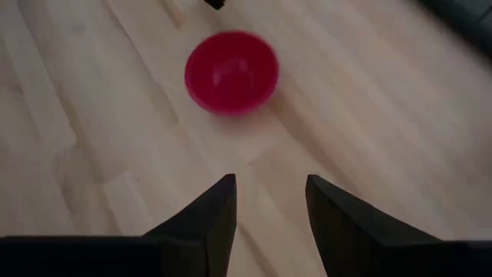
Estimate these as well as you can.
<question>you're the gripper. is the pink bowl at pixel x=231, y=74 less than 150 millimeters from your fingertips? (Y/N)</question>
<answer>N</answer>
